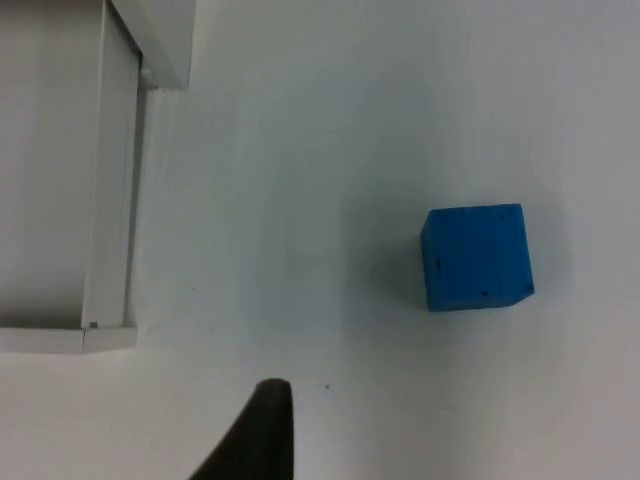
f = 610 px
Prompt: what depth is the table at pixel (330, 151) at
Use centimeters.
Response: About 38.9 centimeters.

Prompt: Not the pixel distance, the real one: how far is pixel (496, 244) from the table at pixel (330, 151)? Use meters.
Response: About 0.126 meters.

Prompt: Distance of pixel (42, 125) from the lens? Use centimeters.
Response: About 40.2 centimeters.

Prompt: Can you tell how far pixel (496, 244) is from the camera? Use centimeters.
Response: About 31.9 centimeters.

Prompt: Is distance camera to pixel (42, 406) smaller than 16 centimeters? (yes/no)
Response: No.

